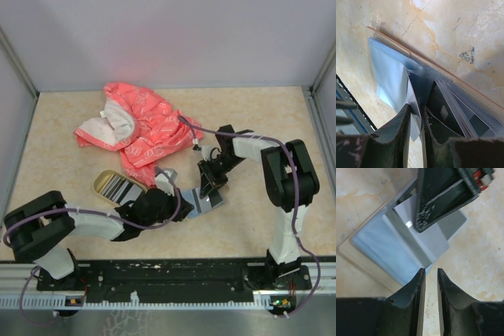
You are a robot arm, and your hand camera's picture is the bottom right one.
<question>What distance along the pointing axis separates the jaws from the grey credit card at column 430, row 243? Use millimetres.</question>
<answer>Looks like 60 mm.</answer>
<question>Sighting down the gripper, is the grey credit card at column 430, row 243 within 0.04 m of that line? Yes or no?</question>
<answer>Yes</answer>
